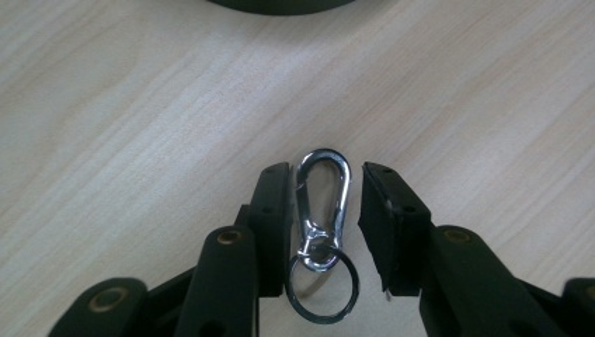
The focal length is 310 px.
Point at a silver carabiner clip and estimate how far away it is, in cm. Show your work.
Pixel: (315, 235)
Endpoints: (323, 149), (323, 271)
Size in pixels = 271 - 149 = 122 px
True size ≈ 4.4 cm
Distance from the camera = focal length · true size / size in pixels = 310 · 4.4 / 122 = 11.2 cm
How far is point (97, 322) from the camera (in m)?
0.048
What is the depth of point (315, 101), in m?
0.122
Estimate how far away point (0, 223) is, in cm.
11.1
